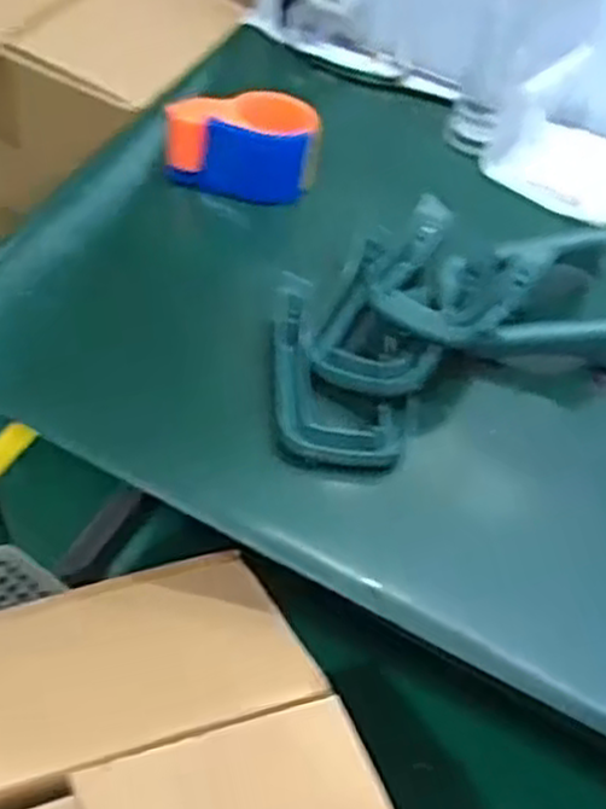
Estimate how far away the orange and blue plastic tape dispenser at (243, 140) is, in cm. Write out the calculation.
Edges: (164, 147), (316, 147)
Real size ≈ 15.0 cm
Apparent size = 316 − 164 = 152 px
Focal length ≈ 890 px
Distance from the camera = focal length × real size / apparent size = 890 × 15.0 / 152 = 87.8 cm
